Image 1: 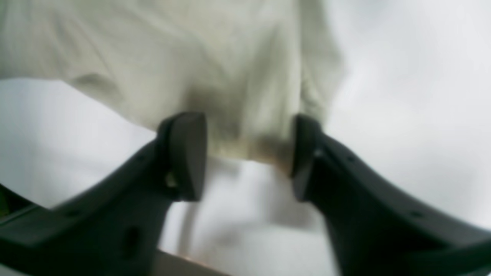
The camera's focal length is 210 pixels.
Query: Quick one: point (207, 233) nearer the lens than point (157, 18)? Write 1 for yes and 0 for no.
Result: 0
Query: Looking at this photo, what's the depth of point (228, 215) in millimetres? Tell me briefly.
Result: About 172 mm.
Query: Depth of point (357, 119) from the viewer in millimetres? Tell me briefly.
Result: I'd say 140 mm.
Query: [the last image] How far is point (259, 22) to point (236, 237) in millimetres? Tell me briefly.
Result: roughly 158 mm
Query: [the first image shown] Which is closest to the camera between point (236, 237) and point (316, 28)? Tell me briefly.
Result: Point (316, 28), by the look of it.
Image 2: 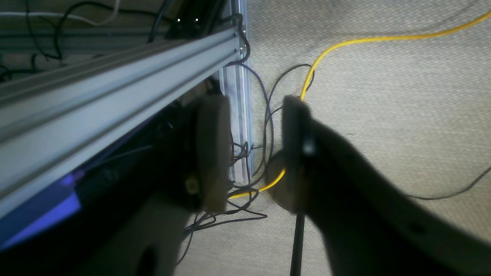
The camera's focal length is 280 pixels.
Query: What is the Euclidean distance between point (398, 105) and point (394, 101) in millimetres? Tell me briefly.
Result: Estimated: 17 mm.
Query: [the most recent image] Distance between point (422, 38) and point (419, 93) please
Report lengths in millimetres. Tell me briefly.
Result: Estimated: 131 mm.
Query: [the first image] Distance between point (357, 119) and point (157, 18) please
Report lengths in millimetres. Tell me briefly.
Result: Looks like 143 mm.
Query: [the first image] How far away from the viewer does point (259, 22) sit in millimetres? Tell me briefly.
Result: 117 mm from the camera.
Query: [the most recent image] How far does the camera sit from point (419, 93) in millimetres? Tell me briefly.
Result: Around 656 mm.
